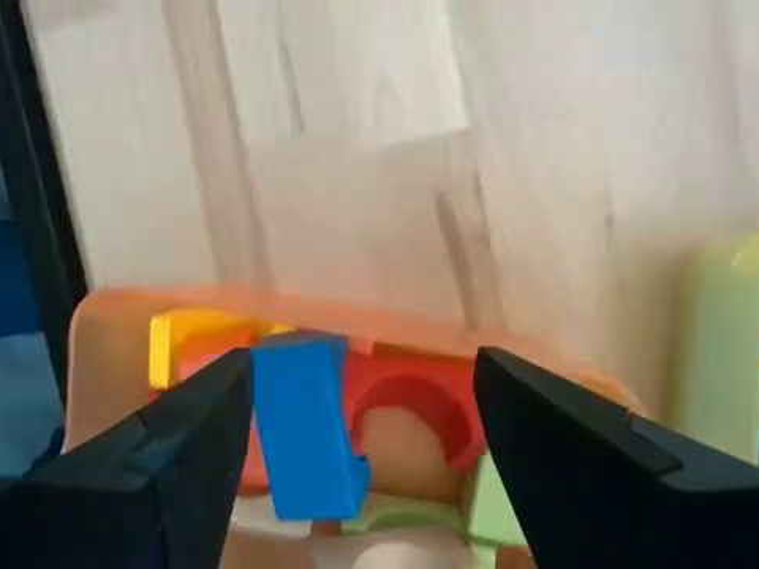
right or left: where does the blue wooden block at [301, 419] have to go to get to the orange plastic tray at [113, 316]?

left

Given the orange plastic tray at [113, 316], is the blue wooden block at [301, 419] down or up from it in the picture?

down

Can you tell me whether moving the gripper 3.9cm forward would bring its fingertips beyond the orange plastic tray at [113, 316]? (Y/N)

N

